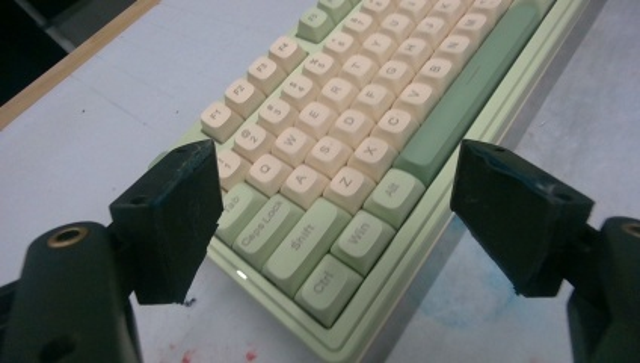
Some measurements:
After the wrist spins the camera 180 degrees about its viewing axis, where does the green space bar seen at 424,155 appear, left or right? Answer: Left
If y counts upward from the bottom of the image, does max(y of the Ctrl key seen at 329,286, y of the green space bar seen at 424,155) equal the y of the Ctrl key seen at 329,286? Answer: No
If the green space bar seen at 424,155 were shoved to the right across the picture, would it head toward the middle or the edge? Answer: The edge
